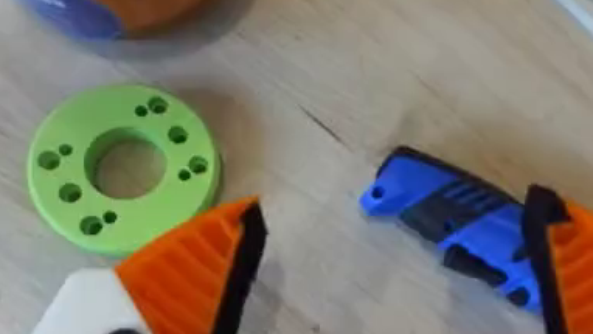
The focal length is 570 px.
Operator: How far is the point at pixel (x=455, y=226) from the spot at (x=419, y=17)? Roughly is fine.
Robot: 167 millimetres
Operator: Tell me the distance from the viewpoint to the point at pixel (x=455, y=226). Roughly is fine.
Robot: 285 millimetres
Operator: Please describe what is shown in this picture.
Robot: A light wooden surface holds a green ring with small holes, a blue and black handheld object, and a partly visible rounded object in purple and orange, with the orange and black fingers of a gripper in the foreground.
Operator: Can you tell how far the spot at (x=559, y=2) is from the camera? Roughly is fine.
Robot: 403 millimetres
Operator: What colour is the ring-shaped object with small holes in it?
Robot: Light green
